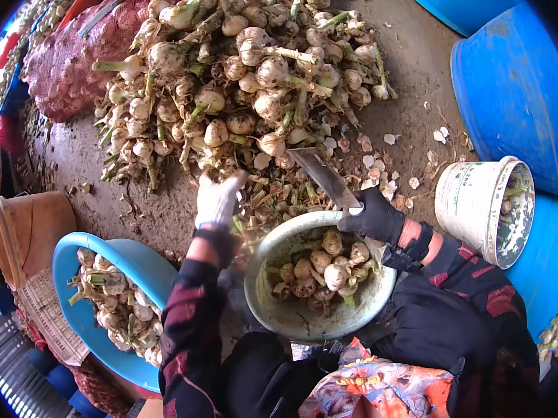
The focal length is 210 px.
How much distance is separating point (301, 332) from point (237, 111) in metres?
0.527

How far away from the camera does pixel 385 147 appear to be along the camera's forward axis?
46.7cm

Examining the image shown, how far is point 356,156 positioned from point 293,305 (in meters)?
0.408

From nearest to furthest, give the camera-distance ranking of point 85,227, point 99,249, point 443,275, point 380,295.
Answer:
point 443,275 → point 99,249 → point 380,295 → point 85,227

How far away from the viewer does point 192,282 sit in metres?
0.288

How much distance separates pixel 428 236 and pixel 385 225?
0.073 metres

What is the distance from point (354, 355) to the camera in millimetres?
321

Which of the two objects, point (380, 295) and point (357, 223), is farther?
point (380, 295)

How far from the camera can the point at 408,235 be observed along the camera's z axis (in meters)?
0.267

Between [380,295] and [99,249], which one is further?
[380,295]

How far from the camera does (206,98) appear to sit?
0.332 meters

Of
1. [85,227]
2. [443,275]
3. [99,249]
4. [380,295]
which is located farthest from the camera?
[85,227]

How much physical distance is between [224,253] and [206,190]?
117 millimetres

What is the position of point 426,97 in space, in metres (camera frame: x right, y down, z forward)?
(0.411, -0.312, 0.431)

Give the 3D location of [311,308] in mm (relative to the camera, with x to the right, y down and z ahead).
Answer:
(84, 258, 510)

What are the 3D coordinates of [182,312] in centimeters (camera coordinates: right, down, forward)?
(-14.0, 15.0, 26.3)

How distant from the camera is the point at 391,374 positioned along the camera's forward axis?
6.08 inches

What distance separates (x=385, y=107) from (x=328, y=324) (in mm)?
571

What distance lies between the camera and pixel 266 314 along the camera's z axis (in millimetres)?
440

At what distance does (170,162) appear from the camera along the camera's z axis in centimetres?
48.0

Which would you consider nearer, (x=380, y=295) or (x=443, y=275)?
(x=443, y=275)

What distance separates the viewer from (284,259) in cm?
51.0

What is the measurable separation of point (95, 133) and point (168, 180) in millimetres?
321
